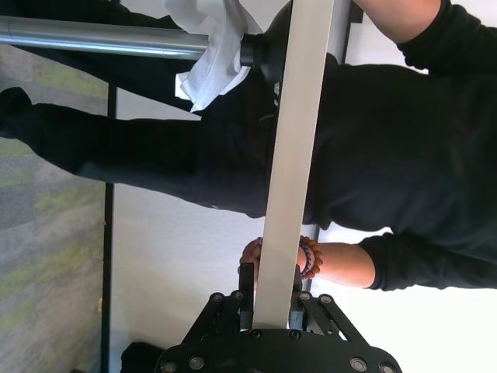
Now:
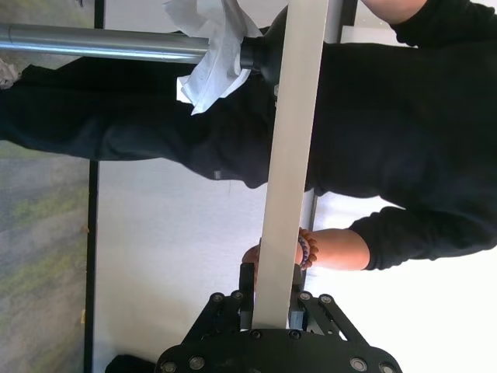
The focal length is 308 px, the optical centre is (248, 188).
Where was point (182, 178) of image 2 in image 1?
hidden
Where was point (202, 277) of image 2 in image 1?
[213, 269]
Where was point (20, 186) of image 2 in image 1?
[43, 180]
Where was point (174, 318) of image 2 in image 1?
[186, 308]
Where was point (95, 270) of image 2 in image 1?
[111, 261]
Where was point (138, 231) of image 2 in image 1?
[152, 224]
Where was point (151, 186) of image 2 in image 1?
hidden
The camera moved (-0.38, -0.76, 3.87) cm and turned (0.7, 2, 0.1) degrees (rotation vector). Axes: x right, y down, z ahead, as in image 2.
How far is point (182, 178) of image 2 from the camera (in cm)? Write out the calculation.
In image 1: hidden, so can't triangulate
Depth ≈ 132.0 cm
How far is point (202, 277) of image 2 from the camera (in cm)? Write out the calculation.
In image 1: (213, 269)
Lens distortion: small
With the camera's turn undone = (213, 269) rotated by (-0.7, -2, -0.1) degrees = (202, 273)
Disparity in y = 273 - 277 = -4 px, too small to triangulate
Depth ≈ 136.8 cm
